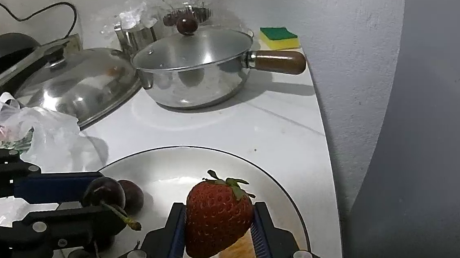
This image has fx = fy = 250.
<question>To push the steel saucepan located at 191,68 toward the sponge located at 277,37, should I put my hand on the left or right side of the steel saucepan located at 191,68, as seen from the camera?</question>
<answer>Left.</answer>
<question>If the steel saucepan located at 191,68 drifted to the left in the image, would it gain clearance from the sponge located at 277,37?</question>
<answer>Yes.</answer>
